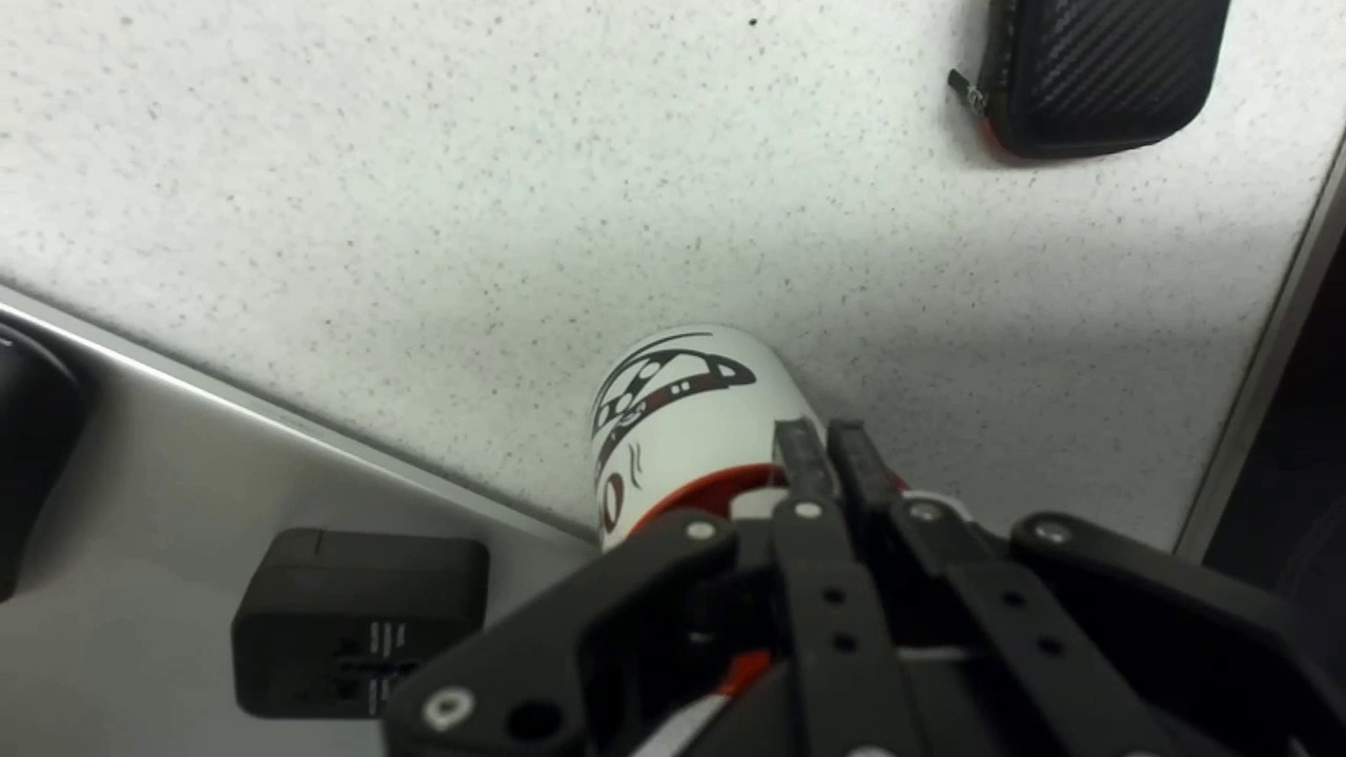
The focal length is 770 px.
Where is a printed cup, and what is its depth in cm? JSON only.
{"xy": [694, 430], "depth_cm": 20.2}
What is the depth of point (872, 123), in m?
0.259
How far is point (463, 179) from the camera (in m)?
0.246
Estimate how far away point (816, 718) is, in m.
0.075
